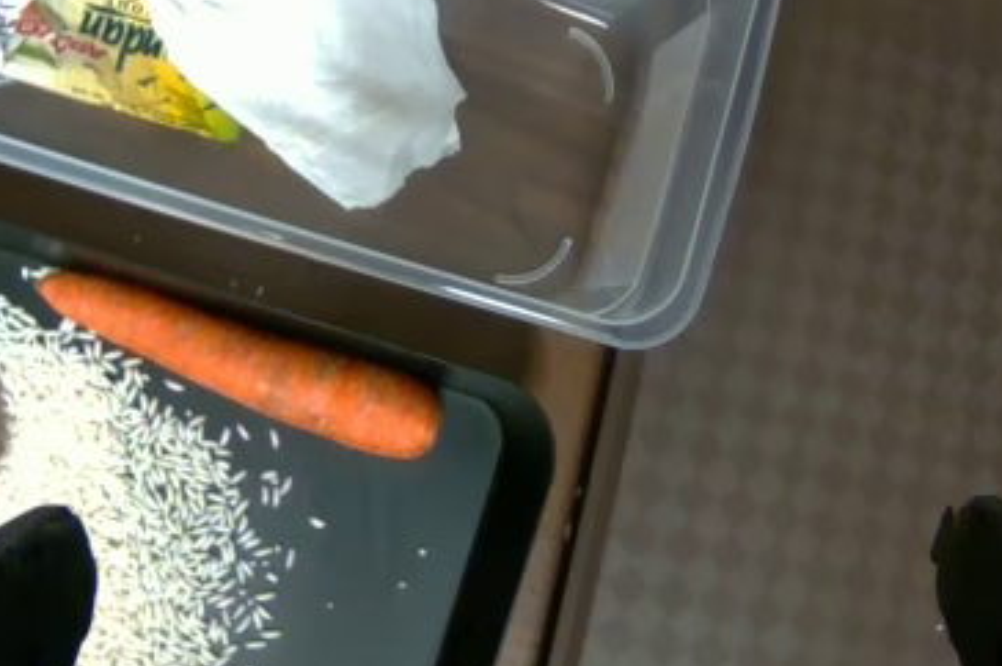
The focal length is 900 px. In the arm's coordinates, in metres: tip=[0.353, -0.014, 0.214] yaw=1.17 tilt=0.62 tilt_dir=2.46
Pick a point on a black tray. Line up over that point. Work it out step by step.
Black tray: at (411, 562)
Spot straight below the gripper: (392, 416)
Error right in the picture ≈ 0.010 m
Error up in the picture ≈ -0.051 m
Picture right, in the arm's axes = (cos(yaw), sin(yaw)) = (cos(1.17), sin(1.17)) = (0.390, 0.921)
Picture up, in the arm's axes = (-sin(yaw), cos(yaw)) = (-0.921, 0.390)
Move = error right × picture right + error up × picture up = 0.010 × (0.390, 0.921) + (-0.051) × (-0.921, 0.390) = (0.051, -0.011) m
Target = tip + move = (0.353, -0.014) + (0.051, -0.011) = (0.404, -0.025) m
Length of the move = √(0.051² + (-0.011)²) = 0.052 m
Already lined up (within 0.02 m)? 0.052 ≥ 0.02, so no
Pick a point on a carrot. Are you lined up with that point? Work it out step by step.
Carrot: at (331, 394)
Spot straight below the gripper: (392, 416)
Error right in the picture ≈ -0.019 m
Error up in the picture ≈ 0.007 m
Picture right, in the arm's axes = (cos(yaw), sin(yaw)) = (cos(1.17), sin(1.17)) = (0.390, 0.921)
Picture up, in the arm's axes = (-sin(yaw), cos(yaw)) = (-0.921, 0.390)
Move = error right × picture right + error up × picture up = -0.019 × (0.390, 0.921) + 0.007 × (-0.921, 0.390) = (-0.014, -0.015) m
Target = tip + move = (0.353, -0.014) + (-0.014, -0.015) = (0.339, -0.029) m
Length of the move = √((-0.014)² + (-0.015)²) = 0.021 m
Lined up (within 0.02 m)? 0.021 ≥ 0.02, so no
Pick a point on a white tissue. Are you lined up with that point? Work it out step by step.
White tissue: at (295, 15)
Spot straight below the gripper: (392, 416)
Error right in the picture ≈ -0.036 m
Error up in the picture ≈ 0.129 m
Picture right, in the arm's axes = (cos(yaw), sin(yaw)) = (cos(1.17), sin(1.17)) = (0.390, 0.921)
Picture up, in the arm's axes = (-sin(yaw), cos(yaw)) = (-0.921, 0.390)
Move = error right × picture right + error up × picture up = -0.036 × (0.390, 0.921) + 0.129 × (-0.921, 0.390) = (-0.133, 0.017) m
Target = tip + move = (0.353, -0.014) + (-0.133, 0.017) = (0.220, 0.003) m
Length of the move = √((-0.133)² + 0.017²) = 0.134 m
Lined up (within 0.02 m)? 0.134 ≥ 0.02, so no
